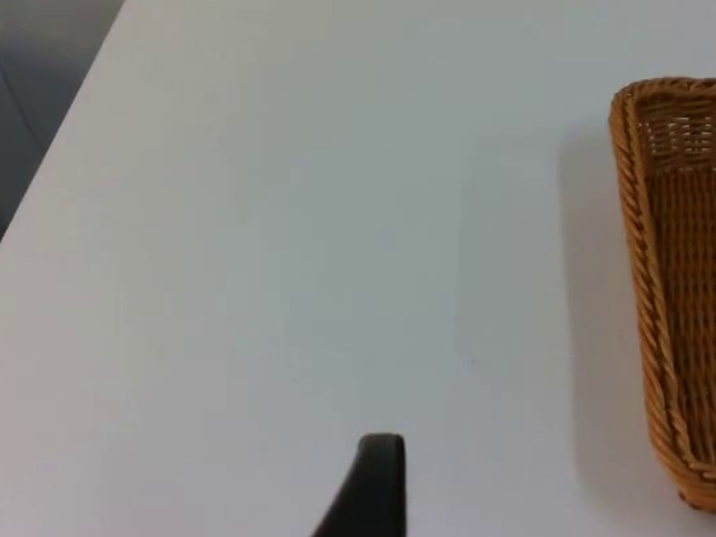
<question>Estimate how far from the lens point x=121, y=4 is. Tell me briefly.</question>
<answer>Depth: 77.1cm.</answer>
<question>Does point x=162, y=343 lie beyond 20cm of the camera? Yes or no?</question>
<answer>Yes</answer>
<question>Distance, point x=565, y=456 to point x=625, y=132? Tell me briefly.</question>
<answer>It's about 20.2cm.</answer>
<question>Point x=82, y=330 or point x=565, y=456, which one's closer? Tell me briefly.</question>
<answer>I'd say point x=565, y=456.</answer>
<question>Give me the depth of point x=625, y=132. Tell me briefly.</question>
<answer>Roughly 49.4cm from the viewpoint.</answer>
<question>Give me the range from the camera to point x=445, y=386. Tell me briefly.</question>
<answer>45.7cm.</answer>
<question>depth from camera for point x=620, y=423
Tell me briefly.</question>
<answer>It's roughly 43.7cm from the lens.</answer>
